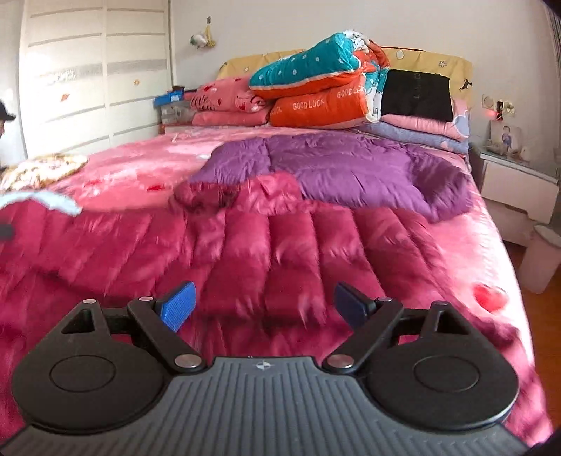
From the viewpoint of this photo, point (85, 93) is 62.7 in away.
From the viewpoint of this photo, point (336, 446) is 1.4 in away.
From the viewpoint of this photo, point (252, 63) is 66.5 in away.
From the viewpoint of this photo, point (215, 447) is 1.4 in away.
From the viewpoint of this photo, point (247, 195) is 11.1 in away.
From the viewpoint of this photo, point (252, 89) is 48.7 in away.
